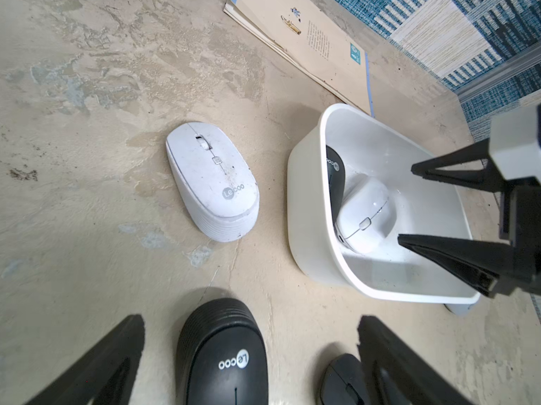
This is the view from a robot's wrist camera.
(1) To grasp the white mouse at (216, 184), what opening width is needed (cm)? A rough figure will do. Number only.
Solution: 6
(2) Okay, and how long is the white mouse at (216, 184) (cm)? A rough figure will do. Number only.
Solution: 10
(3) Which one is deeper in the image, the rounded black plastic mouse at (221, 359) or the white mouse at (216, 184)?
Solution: white mouse
